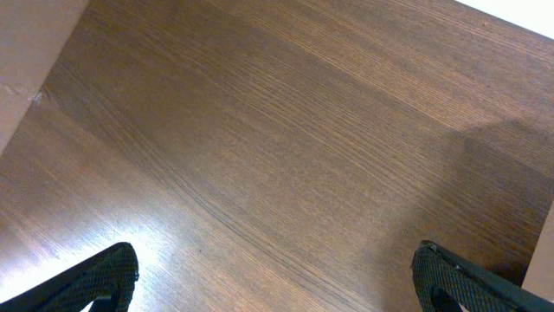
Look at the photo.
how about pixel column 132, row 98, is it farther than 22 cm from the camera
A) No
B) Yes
B
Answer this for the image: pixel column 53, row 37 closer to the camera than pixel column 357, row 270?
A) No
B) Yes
A
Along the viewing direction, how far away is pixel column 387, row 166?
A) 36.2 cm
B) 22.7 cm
A
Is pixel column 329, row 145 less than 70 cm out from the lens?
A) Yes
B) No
A
